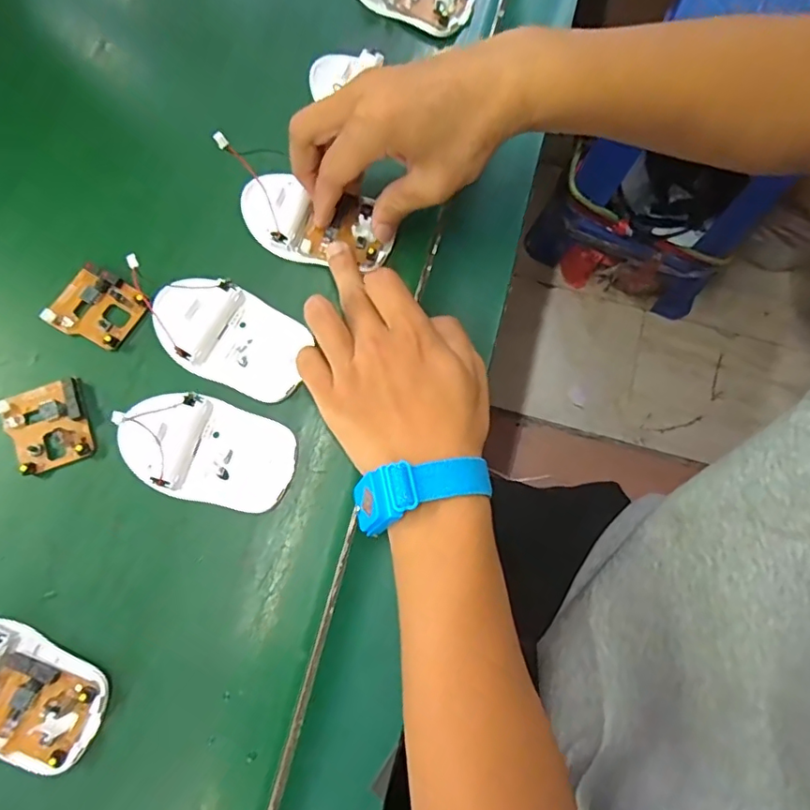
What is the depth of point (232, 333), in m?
0.32
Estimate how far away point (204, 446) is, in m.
0.30
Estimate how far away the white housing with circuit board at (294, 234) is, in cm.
34.7
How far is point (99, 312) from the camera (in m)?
0.33
